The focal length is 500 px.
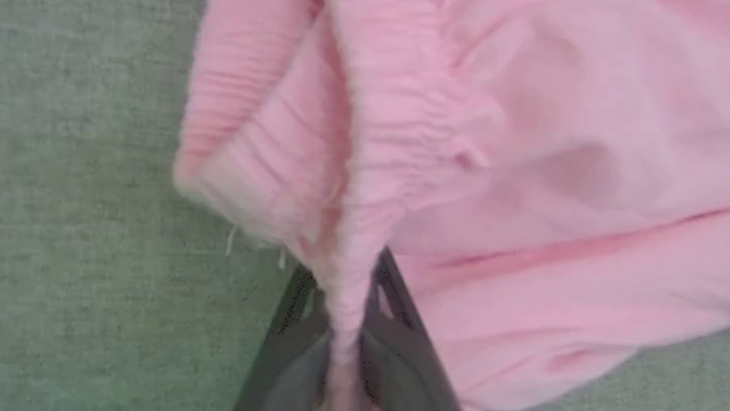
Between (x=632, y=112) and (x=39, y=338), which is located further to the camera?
(x=632, y=112)

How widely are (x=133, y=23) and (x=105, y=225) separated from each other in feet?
0.144

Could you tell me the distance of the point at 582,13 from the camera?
0.431 feet

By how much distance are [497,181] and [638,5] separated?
0.224 feet

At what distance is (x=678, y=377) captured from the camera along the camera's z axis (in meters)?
0.153

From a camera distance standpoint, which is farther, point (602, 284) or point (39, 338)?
point (602, 284)

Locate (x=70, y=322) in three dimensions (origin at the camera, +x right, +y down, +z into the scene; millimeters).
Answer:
(-59, 24, 96)

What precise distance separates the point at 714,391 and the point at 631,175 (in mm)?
80

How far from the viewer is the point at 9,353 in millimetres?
92

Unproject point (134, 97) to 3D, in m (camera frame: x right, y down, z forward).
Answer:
(-0.049, -0.023, 0.104)

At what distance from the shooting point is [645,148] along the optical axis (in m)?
0.132

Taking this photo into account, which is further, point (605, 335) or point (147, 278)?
point (605, 335)

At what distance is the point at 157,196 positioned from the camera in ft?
0.341

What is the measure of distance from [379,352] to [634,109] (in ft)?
0.316

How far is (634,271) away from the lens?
138 millimetres

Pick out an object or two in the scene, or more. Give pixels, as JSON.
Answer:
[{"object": "waistband", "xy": [381, 125]}]

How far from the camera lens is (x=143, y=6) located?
10.7 centimetres

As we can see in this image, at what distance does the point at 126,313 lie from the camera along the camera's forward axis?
3.92 inches
